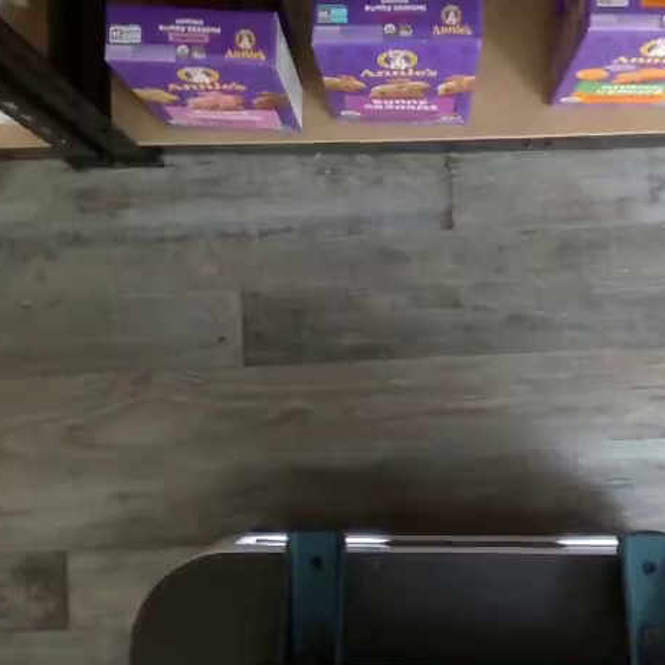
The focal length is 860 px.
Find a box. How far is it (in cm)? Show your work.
Position in the image: (397, 61)
Opposite edges: (318, 61), (478, 61)
Size in pixels = 478 - 318 = 160 px
Actual size ≈ 13.7 cm
Depth = focal length · actual size / size in pixels = 860 · 13.7 / 160 = 73.6 cm
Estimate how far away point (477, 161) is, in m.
0.979
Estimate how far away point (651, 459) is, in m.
0.961
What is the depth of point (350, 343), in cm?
96.7
